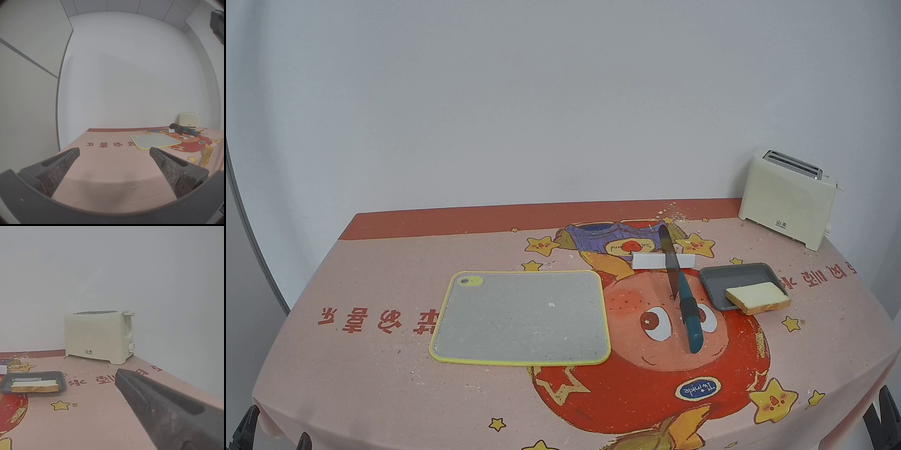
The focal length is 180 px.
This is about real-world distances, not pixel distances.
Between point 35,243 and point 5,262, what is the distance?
0.539ft

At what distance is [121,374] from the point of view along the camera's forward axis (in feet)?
0.374

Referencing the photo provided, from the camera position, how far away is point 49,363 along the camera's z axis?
607 mm

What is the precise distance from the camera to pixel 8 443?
0.763 feet

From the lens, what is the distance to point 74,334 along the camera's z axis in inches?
25.67

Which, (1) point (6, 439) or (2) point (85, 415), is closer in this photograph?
(1) point (6, 439)

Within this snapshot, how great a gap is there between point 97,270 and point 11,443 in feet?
2.376

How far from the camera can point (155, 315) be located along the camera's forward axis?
0.927m

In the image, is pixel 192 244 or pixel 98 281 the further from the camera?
pixel 192 244

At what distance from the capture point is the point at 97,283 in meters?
0.794

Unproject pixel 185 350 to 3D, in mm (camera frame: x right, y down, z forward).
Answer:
(394, 76, 1030)

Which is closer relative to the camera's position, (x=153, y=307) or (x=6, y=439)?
(x=6, y=439)

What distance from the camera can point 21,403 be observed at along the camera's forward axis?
0.346m

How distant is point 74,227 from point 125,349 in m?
0.569

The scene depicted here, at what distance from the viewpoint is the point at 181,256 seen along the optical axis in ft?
3.107

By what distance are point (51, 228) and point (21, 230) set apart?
0.137 metres

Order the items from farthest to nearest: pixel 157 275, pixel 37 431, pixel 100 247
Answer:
pixel 157 275 > pixel 100 247 > pixel 37 431

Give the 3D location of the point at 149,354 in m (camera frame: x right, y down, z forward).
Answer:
(0.183, 0.083, 0.949)

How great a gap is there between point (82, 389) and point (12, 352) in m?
0.432

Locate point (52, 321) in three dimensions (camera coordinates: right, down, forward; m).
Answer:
(-0.248, -0.066, 0.747)

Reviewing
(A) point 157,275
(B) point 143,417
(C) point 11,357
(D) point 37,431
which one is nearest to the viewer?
(B) point 143,417

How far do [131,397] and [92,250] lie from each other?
78.3 centimetres

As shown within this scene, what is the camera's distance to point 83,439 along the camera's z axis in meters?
0.273
